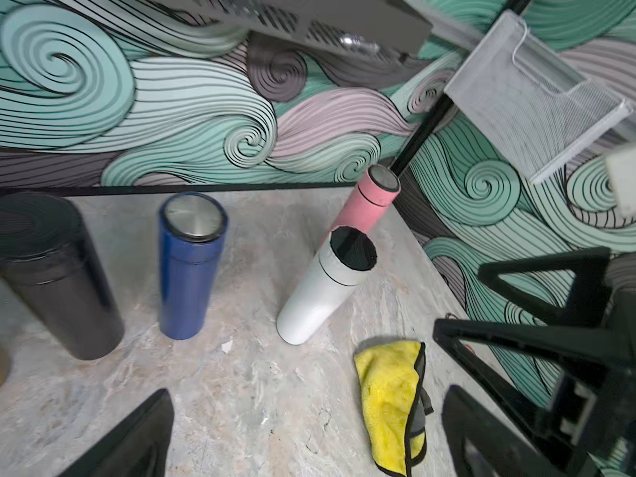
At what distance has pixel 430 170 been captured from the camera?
778 mm

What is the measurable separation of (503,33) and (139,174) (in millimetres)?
761

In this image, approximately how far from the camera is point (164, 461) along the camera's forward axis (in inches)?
3.31

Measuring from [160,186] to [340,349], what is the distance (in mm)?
471

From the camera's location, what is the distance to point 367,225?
1.551ft

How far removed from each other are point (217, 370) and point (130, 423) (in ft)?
1.16

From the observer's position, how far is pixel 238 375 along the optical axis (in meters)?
0.39

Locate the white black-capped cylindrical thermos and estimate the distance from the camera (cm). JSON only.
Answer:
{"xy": [315, 302], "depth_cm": 35.2}

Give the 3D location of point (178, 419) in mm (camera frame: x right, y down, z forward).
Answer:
(-181, 220, 335)

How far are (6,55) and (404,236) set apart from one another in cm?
78.9

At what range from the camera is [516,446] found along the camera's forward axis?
68 mm

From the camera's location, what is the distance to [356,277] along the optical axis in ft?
0.99

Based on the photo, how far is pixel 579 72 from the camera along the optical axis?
0.48m

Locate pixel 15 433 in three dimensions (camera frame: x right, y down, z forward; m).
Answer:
(-0.331, 0.199, 0.273)

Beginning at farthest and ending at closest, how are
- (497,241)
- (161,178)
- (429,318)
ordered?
(497,241), (429,318), (161,178)

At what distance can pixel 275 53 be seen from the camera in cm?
46.4

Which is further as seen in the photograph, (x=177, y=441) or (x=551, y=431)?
(x=177, y=441)

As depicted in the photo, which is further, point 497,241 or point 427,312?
point 497,241
